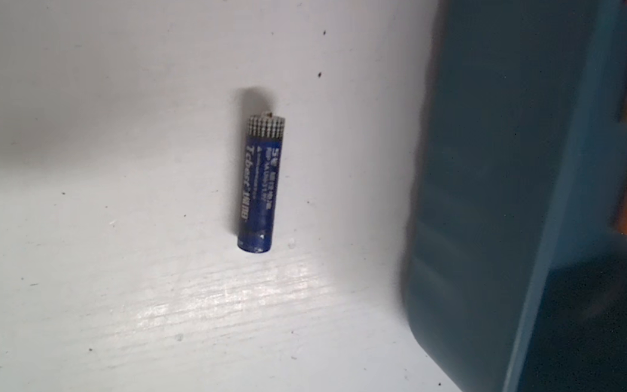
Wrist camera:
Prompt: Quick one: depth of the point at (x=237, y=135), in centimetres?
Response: approx. 14.7 centimetres

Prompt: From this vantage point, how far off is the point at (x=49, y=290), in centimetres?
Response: approx. 12.8 centimetres

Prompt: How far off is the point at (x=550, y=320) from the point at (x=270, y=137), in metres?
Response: approx. 0.196 metres

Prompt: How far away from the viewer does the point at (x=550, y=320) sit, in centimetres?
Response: approx. 25.4 centimetres

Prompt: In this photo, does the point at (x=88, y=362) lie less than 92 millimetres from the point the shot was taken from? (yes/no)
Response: no

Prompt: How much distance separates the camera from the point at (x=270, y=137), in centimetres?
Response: approx. 14.0 centimetres

